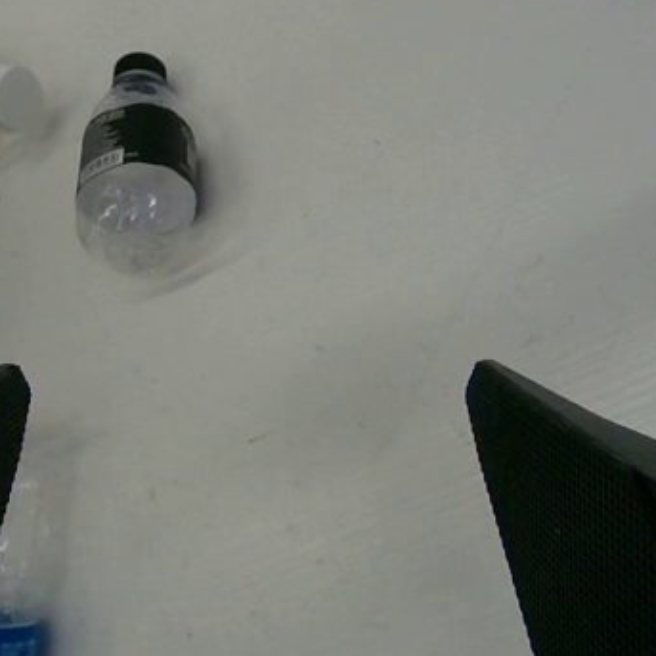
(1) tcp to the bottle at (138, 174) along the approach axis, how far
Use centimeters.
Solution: 19.2 centimetres
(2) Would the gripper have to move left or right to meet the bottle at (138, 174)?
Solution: left
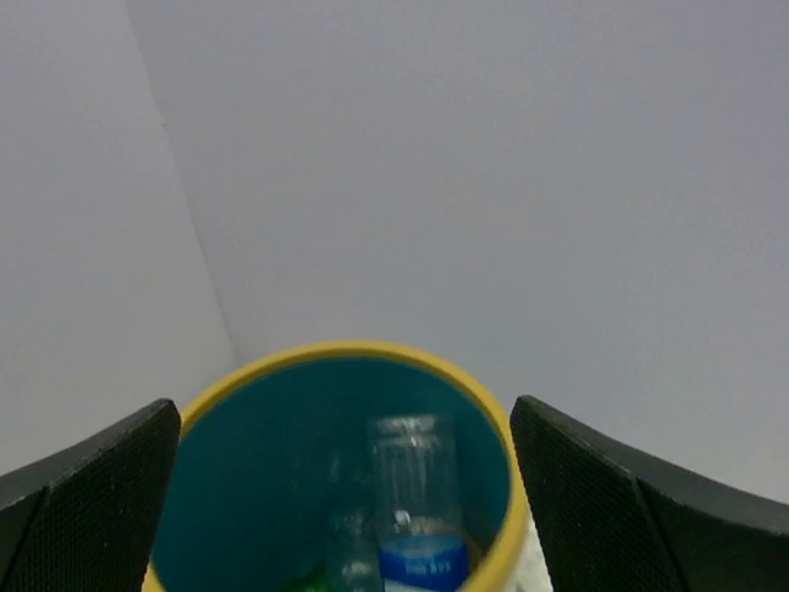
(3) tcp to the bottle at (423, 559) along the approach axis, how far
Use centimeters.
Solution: 4.4 centimetres
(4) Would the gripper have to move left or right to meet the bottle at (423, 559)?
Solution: right
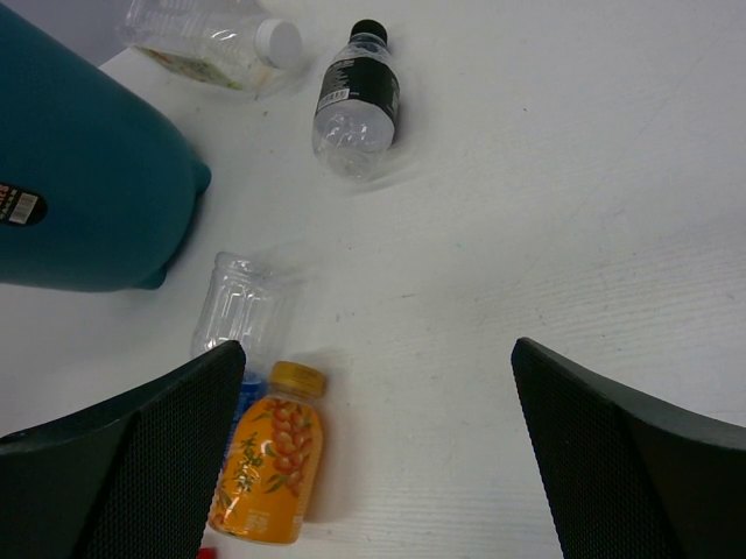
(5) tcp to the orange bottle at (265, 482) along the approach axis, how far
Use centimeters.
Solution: 0.8 centimetres
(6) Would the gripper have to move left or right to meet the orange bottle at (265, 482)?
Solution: left
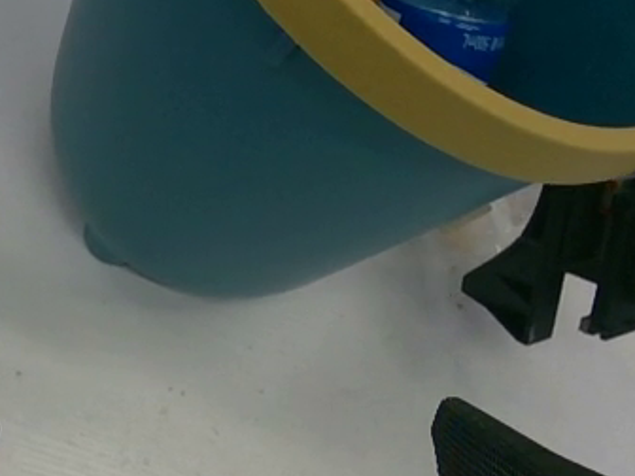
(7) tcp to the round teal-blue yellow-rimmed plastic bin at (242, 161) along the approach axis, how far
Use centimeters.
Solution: 14.5 centimetres
